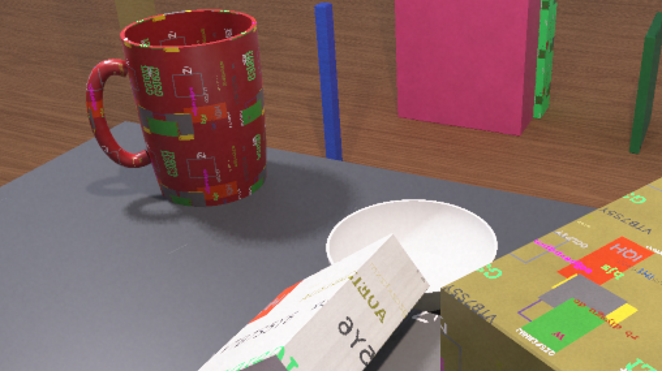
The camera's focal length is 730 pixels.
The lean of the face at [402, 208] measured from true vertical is 14°.
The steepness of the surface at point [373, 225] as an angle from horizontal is 61°.
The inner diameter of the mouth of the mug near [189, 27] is 7.7 centimeters.
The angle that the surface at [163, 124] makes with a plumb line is 2°.
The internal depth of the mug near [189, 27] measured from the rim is 10.6 centimeters.
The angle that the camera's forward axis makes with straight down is 62°.
